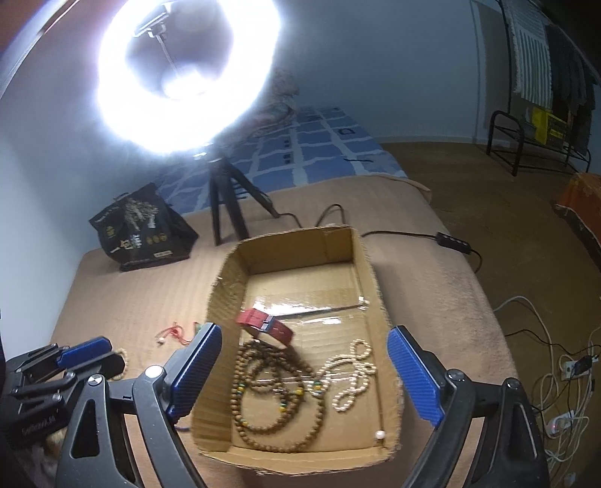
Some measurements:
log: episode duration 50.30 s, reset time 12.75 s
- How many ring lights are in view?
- There is one ring light.
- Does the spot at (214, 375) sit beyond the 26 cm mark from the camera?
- no
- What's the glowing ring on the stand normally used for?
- Lighting for photos or video
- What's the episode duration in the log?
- 50.30 s
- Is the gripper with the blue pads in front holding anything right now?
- No, its jaws are open and there's nothing gripped between them.
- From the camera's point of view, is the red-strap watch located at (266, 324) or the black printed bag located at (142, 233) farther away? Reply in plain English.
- Probably the black printed bag.
